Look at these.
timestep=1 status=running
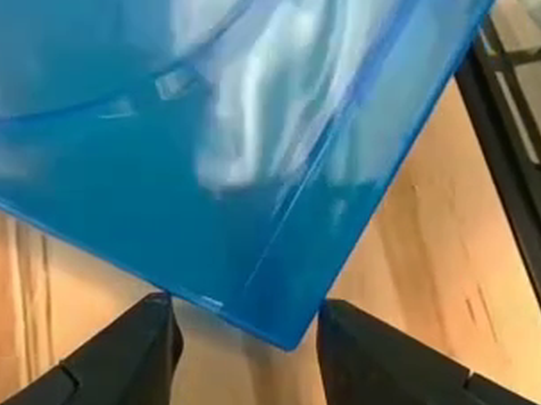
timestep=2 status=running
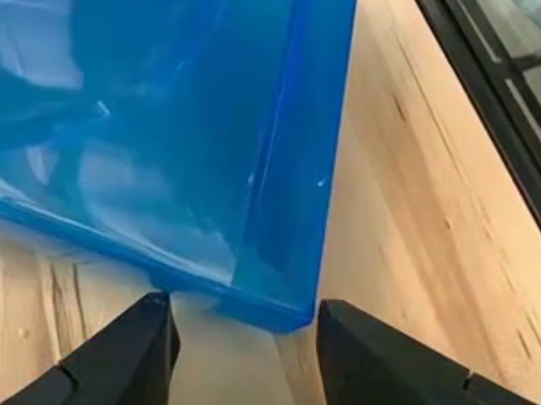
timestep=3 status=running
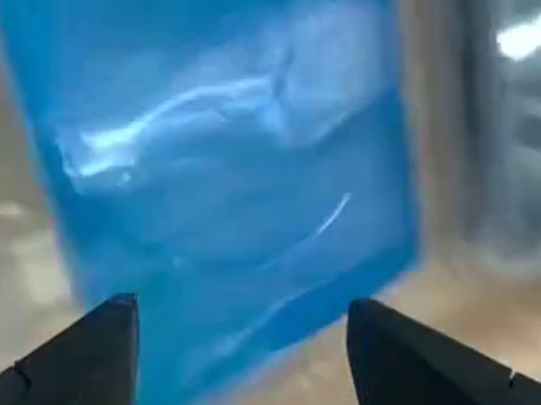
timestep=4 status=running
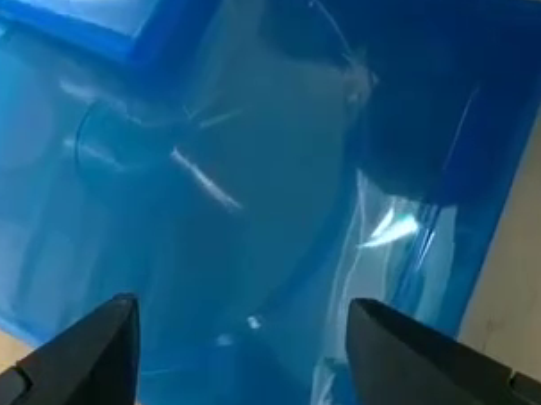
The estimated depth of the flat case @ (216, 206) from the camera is 17 centimetres.
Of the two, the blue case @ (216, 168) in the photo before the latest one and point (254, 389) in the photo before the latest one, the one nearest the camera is the blue case @ (216, 168) in the photo before the latest one.
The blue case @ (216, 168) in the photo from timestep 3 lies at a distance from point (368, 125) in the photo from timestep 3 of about 6 centimetres.
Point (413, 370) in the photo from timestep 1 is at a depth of 8 centimetres.
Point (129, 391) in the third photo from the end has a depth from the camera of 7 centimetres.
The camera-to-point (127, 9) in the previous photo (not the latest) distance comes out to 18 centimetres.
